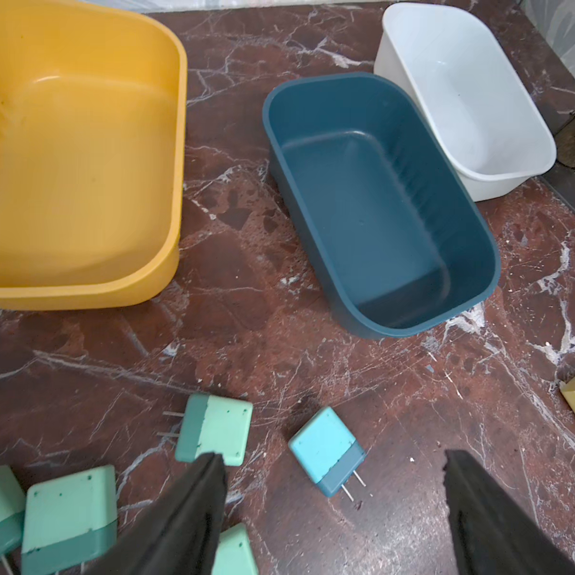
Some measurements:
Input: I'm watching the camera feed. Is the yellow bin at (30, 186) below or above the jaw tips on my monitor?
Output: Above.
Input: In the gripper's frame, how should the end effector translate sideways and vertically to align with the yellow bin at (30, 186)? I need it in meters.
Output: 0.25 m to the left, 0.04 m up.
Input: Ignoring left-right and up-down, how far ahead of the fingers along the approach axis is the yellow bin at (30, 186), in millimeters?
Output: 212 mm.
